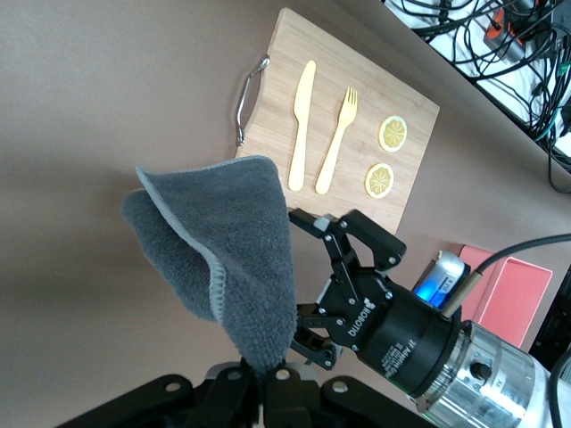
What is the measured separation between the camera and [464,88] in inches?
24.67

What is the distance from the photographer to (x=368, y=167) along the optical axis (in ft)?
1.804

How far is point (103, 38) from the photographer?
346mm

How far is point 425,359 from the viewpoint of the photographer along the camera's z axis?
0.279 metres

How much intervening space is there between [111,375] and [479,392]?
424mm

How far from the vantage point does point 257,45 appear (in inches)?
16.65

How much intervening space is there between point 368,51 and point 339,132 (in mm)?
128

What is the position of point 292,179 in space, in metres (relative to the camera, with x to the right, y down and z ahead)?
(0.005, -0.053, 0.484)

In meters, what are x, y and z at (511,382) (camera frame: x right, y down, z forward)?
(0.170, 0.125, 0.261)

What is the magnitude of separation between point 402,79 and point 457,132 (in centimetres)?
17.7

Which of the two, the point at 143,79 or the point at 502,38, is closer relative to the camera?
the point at 143,79

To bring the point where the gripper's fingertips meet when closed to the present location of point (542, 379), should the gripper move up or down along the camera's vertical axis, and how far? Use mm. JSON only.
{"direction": "down", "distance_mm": 63}

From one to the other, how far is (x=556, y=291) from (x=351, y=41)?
1077mm

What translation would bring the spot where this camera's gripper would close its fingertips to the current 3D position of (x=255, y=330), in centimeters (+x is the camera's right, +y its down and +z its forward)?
(-0.2, -2.0, -3.4)

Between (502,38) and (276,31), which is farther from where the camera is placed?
(502,38)

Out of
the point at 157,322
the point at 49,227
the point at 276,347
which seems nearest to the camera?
the point at 276,347

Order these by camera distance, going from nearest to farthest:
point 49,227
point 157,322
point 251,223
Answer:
point 251,223
point 49,227
point 157,322

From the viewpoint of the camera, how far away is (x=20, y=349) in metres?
0.385

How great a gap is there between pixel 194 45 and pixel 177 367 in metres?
0.424

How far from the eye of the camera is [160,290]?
1.464 ft

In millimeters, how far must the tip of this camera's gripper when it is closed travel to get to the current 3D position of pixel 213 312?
43

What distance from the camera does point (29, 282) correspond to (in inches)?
14.63

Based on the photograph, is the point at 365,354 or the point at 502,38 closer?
the point at 365,354

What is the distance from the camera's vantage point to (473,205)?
0.738m

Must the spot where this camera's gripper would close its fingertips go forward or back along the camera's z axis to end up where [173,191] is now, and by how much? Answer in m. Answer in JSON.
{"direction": "forward", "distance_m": 0.021}

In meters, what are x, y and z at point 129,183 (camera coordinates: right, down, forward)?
(-0.182, -0.040, 0.395)

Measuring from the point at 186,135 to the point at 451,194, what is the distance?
0.528 meters
